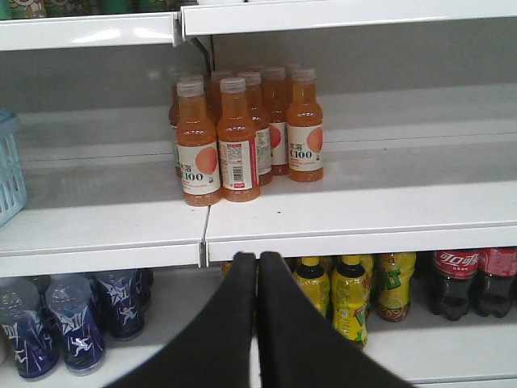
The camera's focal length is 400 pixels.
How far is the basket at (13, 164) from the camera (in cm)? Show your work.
Physical span ≈ 16.3 cm
Edges: (13, 115), (13, 216)
Span in pixels = 216 − 115 = 101 px
Depth = focal length × physical span / span in pixels = 400 × 16.3 / 101 = 64.6 cm
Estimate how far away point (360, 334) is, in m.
0.71
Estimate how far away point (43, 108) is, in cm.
83.2
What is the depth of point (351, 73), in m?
0.82
